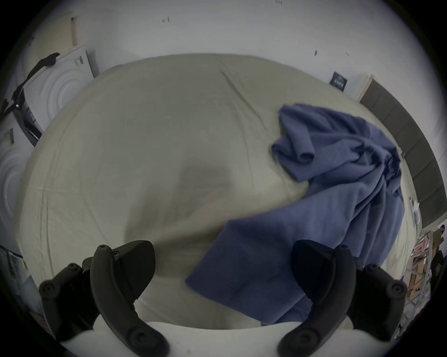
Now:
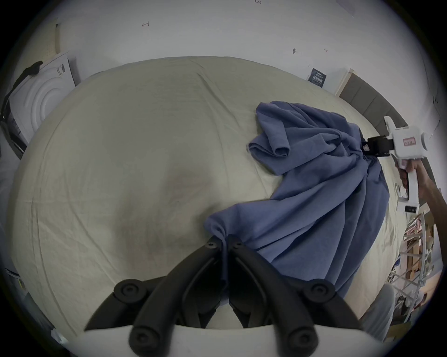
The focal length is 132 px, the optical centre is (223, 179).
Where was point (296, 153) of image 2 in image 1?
[319, 159]
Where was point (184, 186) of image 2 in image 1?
[205, 186]
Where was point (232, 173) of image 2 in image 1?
[256, 176]
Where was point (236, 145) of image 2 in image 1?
[261, 146]
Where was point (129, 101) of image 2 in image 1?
[150, 95]
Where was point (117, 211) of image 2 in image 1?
[132, 206]
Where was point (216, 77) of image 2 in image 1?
[240, 76]
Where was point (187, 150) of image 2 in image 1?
[209, 148]
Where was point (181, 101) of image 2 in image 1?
[204, 98]
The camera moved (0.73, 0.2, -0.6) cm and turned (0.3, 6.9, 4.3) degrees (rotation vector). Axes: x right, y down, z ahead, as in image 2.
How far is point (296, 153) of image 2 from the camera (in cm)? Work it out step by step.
In image 1: (319, 159)
Lens distortion: too large to triangulate
Estimated depth ≈ 15.4 cm
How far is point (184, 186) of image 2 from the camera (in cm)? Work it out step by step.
In image 1: (205, 186)
Lens distortion: small
Without the rotation = (205, 186) rotated by (-0.3, -6.9, -4.3) degrees = (189, 189)
Shift in x = 189 − 184 = 5 px, too small to triangulate
Estimated depth ≈ 12.7 cm
